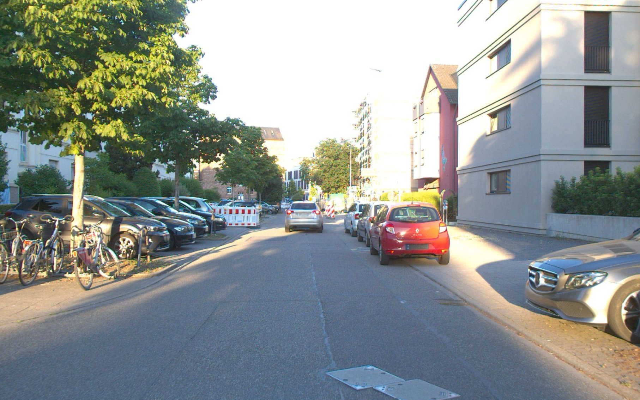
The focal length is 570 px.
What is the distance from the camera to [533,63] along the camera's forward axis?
937 inches

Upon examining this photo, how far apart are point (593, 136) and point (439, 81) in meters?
29.1

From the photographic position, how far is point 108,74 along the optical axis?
458 inches

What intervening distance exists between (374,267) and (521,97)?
14.8m

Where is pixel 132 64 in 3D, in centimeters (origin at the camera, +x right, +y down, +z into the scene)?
(-392, -271, 1189)

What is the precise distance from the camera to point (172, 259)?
595 inches

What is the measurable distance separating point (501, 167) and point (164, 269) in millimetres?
19617

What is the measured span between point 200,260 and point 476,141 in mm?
20739

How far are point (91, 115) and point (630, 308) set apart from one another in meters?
11.0

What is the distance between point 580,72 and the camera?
23.0 m

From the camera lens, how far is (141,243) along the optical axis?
12355mm

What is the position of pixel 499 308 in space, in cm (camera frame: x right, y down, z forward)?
(265, 153, 843)

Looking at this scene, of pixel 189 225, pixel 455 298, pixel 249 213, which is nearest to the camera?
pixel 455 298

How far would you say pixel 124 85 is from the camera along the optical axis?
12.0 meters

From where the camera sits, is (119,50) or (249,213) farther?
(249,213)

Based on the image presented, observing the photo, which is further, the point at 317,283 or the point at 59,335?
the point at 317,283

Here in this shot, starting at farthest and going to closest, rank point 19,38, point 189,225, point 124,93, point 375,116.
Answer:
point 375,116
point 189,225
point 124,93
point 19,38

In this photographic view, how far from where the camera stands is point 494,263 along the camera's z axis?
14.1 metres

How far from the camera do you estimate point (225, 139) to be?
2195 cm

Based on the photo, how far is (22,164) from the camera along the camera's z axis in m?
35.3

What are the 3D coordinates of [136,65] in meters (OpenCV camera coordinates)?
(-4.07, -2.84, 12.62)

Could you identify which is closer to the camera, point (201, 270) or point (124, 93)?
point (124, 93)

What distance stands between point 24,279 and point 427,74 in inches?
1946
